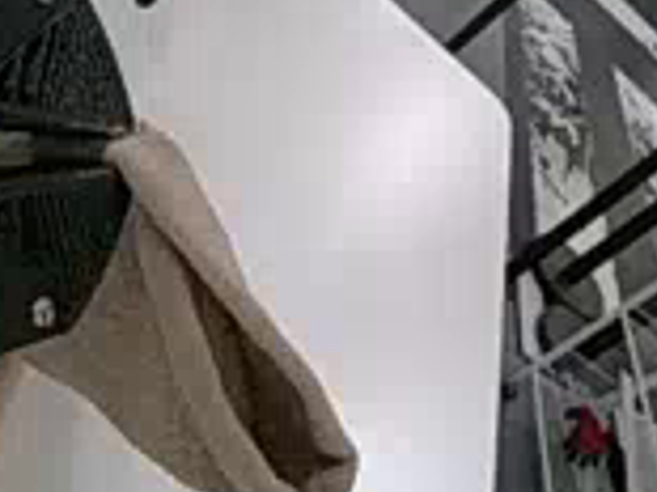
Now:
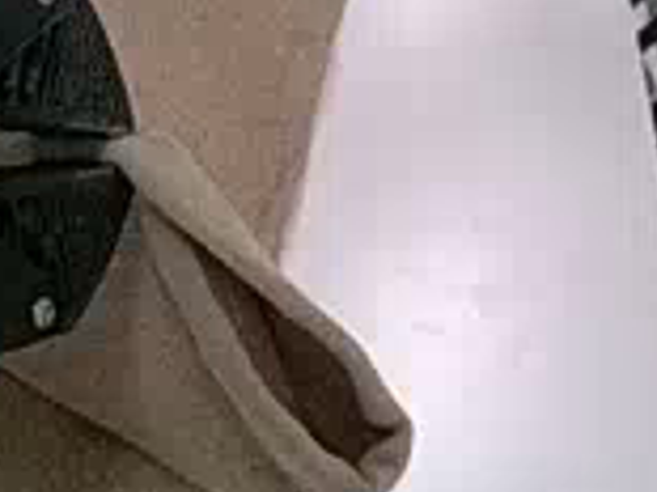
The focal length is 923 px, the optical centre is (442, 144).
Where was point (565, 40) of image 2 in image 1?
[403, 373]
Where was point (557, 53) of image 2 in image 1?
[388, 391]
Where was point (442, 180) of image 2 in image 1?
out of view
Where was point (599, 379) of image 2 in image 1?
out of view
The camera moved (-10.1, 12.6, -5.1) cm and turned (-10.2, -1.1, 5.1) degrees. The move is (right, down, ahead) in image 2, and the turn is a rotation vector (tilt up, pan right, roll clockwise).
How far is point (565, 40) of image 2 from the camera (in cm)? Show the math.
In image 1: (403, 373)
Lens distortion: small
Without the rotation = (403, 373) rotated by (10.2, 1.1, -5.1) degrees = (434, 206)
Parallax in y = 206 - 40 = 166 px
Pixels from centre = 206 - 144 = 62 px
Depth = (focal length × move down - pixels from centre × move ahead) / parallax = (923 × 12.6 - 62 × (-5.1)) / 166 = (11629.8 - (-316.2)) / 166 = 11946 / 166 = 72.0 cm
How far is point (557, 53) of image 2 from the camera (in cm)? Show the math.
In image 1: (388, 391)
Lens distortion: small
Without the rotation = (388, 391) rotated by (10.2, 1.1, -5.1) degrees = (421, 224)
Parallax in y = 224 - 53 = 171 px
Pixels from centre = 224 - 144 = 80 px
Depth = (focal length × move down - pixels from centre × move ahead) / parallax = (923 × 12.6 - 80 × (-5.1)) / 171 = (11629.8 - (-408)) / 171 = 12037.8 / 171 = 70.4 cm
